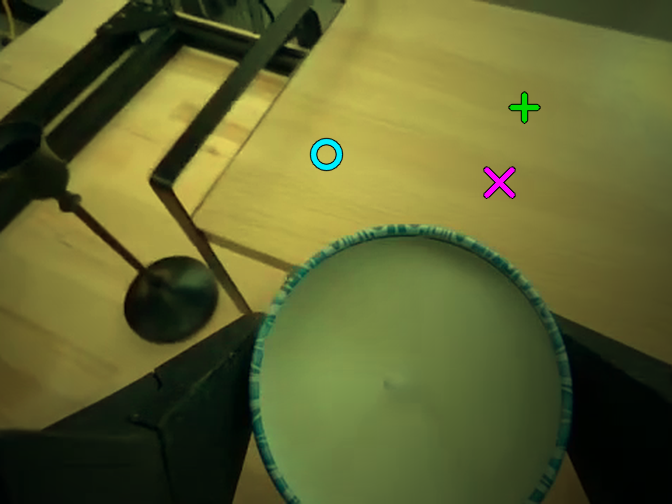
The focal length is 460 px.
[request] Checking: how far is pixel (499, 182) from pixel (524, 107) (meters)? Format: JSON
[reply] {"value_m": 0.048}
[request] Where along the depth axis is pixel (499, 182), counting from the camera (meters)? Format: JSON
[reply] {"value_m": 0.194}
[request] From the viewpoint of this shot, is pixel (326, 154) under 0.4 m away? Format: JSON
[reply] {"value": true}
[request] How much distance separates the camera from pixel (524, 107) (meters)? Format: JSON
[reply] {"value_m": 0.212}
